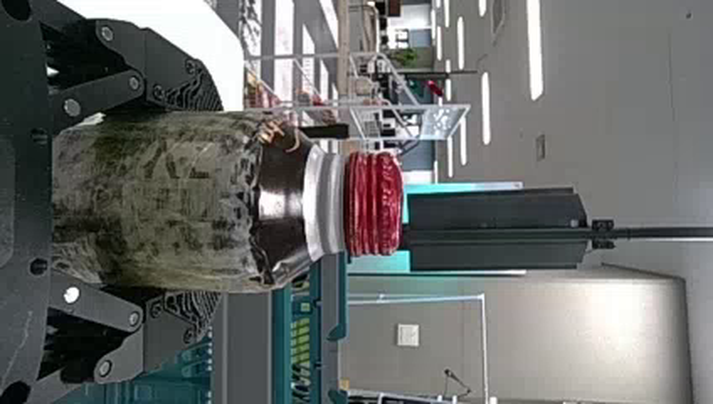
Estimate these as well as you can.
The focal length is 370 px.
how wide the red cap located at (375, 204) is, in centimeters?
2.1 centimeters

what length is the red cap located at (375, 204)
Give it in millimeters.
40 millimeters

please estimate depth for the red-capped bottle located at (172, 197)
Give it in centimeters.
11.6 centimeters

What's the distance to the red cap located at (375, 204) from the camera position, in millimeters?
134 millimeters

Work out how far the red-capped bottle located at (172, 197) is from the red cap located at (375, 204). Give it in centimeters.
6.8 centimeters

